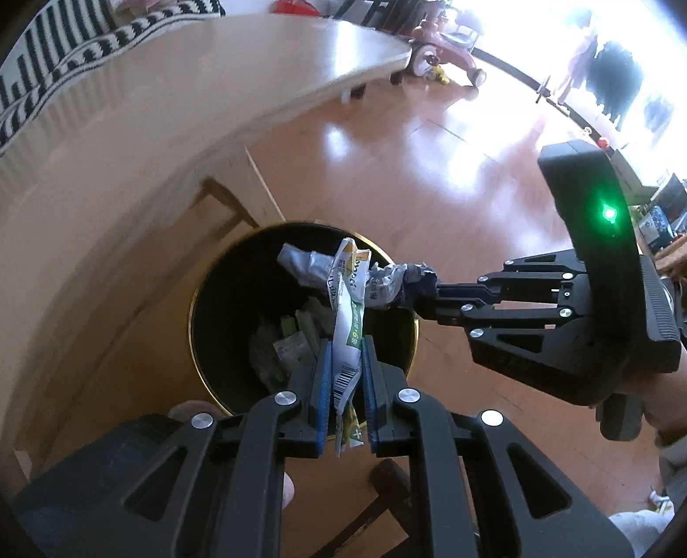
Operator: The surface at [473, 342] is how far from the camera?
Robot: 140mm.
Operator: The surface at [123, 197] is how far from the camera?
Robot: 88mm.
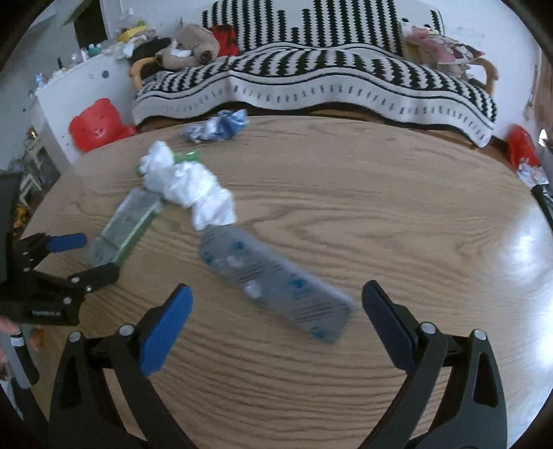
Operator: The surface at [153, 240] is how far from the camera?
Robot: 175mm.
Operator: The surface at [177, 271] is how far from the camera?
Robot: 152mm.
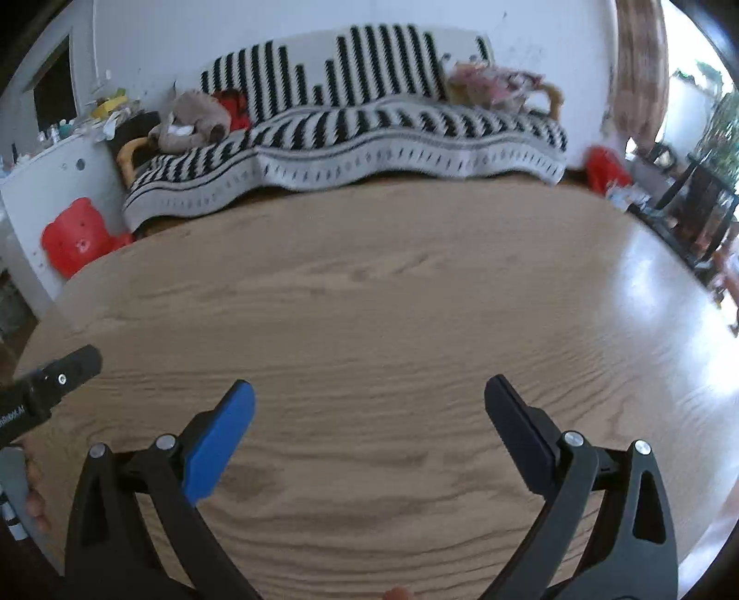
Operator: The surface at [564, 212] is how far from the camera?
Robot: 322mm.
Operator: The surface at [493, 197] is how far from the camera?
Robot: 351mm.
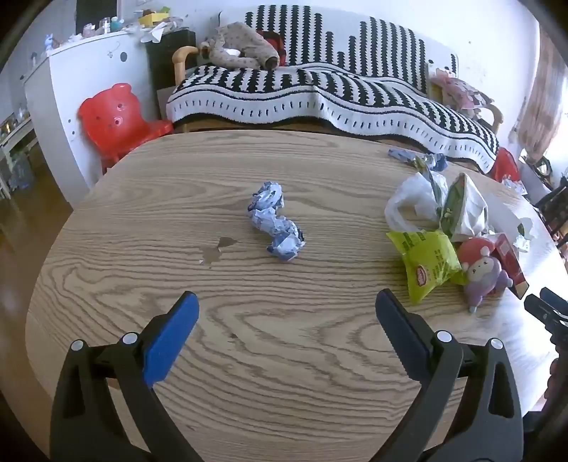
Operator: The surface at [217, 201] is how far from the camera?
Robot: 259mm.
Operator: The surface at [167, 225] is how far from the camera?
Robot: 231mm.
